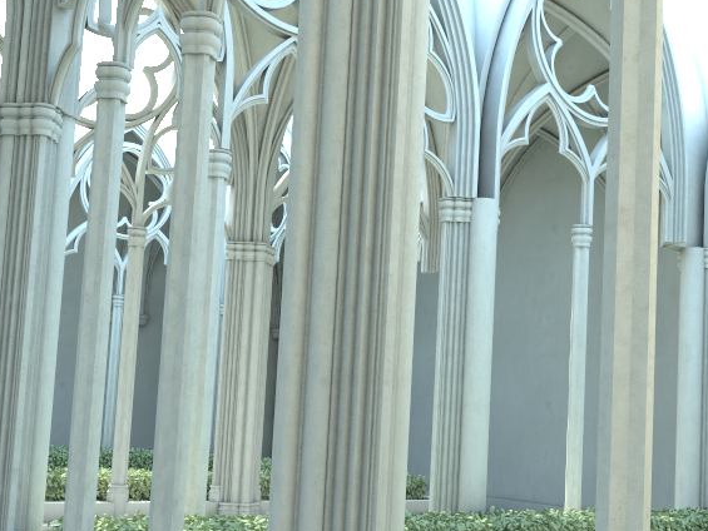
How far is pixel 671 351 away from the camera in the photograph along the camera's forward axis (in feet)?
62.7

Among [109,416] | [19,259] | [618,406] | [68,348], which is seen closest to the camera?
[618,406]

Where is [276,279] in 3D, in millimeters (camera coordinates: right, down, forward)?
(-2090, 396, 30144)

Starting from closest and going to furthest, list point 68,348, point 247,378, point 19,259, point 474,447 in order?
point 19,259 < point 474,447 < point 247,378 < point 68,348

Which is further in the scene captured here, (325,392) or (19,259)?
(19,259)

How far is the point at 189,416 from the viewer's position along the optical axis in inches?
248

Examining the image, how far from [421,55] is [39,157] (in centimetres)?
441

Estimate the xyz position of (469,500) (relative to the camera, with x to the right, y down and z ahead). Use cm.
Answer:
(114, 232, 1087)

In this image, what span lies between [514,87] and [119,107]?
10241 mm

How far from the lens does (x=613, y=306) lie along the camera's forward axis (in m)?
3.56

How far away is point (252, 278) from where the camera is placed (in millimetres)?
15062

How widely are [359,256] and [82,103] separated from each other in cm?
506

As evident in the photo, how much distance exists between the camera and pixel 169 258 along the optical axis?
6356mm

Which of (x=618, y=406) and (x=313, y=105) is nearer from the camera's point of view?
(x=618, y=406)

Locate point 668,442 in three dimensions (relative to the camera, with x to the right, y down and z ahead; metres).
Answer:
(5.44, 3.07, 18.90)

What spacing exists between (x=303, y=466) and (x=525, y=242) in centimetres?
1826

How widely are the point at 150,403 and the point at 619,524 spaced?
2525 cm

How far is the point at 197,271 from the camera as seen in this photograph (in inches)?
252

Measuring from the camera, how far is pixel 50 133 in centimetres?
873

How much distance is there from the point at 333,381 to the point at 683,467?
9.56m

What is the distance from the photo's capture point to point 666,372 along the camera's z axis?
62.8 ft

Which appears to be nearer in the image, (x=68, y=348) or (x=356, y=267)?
(x=356, y=267)

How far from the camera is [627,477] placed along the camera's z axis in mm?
3476
